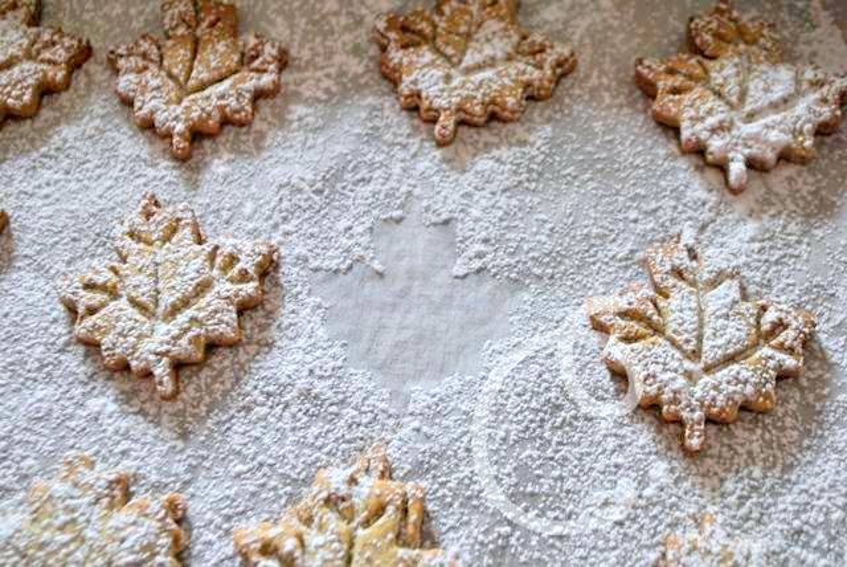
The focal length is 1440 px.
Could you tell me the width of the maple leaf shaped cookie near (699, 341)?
6.6 centimeters
